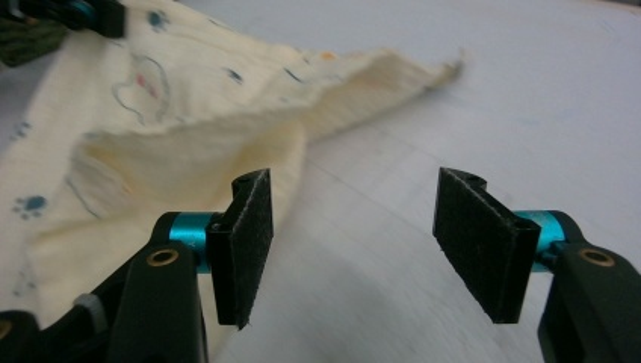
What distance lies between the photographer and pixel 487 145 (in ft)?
0.638

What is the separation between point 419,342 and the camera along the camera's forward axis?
0.128 m

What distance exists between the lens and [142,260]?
2.48 inches

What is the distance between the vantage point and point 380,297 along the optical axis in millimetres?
140

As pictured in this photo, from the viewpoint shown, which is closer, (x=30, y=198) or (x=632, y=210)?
(x=632, y=210)

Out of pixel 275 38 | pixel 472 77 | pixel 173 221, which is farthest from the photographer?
pixel 275 38

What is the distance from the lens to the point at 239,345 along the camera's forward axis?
0.131m

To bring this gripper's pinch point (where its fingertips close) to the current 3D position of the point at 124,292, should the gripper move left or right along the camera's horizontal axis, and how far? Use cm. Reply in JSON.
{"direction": "left", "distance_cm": 4.2}

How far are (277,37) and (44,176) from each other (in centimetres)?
21.0

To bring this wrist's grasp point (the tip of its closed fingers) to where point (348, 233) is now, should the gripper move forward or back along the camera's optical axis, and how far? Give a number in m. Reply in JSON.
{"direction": "forward", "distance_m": 0.049}

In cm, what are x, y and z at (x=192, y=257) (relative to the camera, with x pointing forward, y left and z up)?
(6.5, 2.5, -1.5)

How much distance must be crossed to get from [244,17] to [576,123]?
30.2cm

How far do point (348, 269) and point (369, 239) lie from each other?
0.75 inches

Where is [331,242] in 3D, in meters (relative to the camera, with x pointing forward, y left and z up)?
(0.159, -0.006, -0.030)

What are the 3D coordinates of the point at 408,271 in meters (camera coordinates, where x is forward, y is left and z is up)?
(0.147, -0.040, -0.041)

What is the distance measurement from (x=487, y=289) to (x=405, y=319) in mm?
65

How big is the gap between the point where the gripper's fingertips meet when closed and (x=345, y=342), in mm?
60

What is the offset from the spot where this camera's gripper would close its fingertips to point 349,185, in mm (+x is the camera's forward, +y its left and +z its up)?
(69, -8, 4)

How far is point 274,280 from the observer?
0.486 ft

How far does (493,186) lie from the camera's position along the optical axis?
0.174 meters

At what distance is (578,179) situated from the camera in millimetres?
174

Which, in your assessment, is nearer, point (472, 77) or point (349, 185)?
point (349, 185)

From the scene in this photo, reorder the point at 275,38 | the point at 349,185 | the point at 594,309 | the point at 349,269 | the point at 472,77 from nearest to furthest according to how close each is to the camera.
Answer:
1. the point at 594,309
2. the point at 349,269
3. the point at 349,185
4. the point at 472,77
5. the point at 275,38

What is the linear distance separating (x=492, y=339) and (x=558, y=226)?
0.074 m

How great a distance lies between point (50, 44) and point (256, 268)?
0.335m

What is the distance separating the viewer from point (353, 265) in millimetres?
150

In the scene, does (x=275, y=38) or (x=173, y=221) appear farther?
(x=275, y=38)
